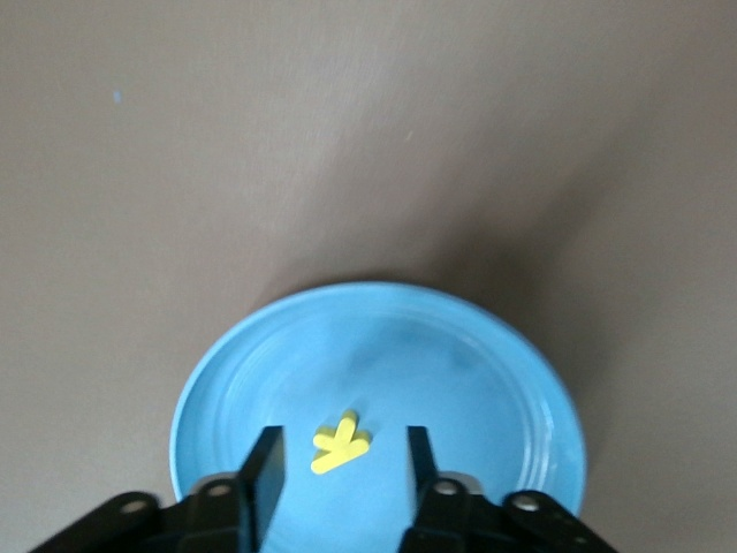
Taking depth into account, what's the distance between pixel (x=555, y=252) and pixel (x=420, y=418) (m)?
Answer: 0.101 m.
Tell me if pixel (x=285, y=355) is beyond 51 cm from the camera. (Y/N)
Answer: N.
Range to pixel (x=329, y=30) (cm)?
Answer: 18.4 cm.
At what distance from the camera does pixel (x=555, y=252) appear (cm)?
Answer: 20.3 cm.
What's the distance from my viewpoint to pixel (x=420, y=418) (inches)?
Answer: 8.6 in.
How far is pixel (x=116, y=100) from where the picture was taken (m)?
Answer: 0.196 m.
